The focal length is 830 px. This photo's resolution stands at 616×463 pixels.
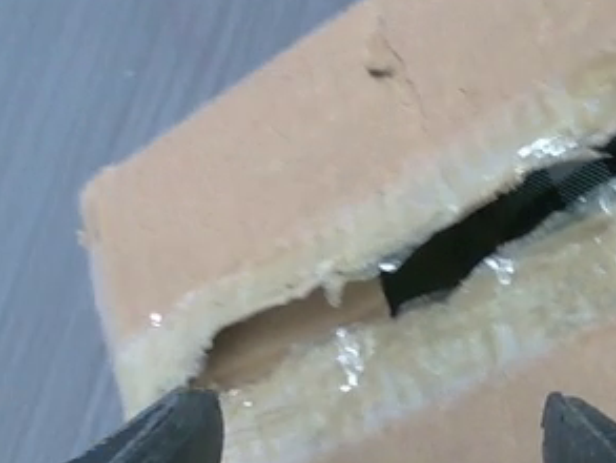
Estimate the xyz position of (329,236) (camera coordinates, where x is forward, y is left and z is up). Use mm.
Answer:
(206, -5, -2)

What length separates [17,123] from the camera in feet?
1.570

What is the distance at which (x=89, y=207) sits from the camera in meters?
0.264

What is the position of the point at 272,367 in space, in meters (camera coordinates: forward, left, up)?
(0.211, 0.009, -0.035)

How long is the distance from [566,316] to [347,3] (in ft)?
0.766

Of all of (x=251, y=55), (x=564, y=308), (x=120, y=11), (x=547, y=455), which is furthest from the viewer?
(x=120, y=11)

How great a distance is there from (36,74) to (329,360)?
338 mm

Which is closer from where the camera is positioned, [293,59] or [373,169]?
[373,169]

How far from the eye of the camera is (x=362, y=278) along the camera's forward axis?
195 mm

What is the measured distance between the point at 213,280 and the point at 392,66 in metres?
0.073

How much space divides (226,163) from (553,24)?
3.82 inches

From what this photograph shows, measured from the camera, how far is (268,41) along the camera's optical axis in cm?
39.3

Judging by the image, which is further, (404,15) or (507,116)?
(404,15)

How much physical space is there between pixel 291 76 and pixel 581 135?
90mm

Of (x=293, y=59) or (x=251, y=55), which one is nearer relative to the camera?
(x=293, y=59)

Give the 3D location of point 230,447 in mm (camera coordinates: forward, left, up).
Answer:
(209, 20, -55)

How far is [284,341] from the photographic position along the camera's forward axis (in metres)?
0.211

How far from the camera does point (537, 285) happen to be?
183 millimetres

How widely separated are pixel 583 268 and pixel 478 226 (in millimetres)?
27

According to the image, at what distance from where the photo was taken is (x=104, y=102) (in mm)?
444

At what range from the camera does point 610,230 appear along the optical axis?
17.7 cm

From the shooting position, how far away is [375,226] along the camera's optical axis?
19.7cm

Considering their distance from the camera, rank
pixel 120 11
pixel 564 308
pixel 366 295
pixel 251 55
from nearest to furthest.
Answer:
pixel 564 308 → pixel 366 295 → pixel 251 55 → pixel 120 11
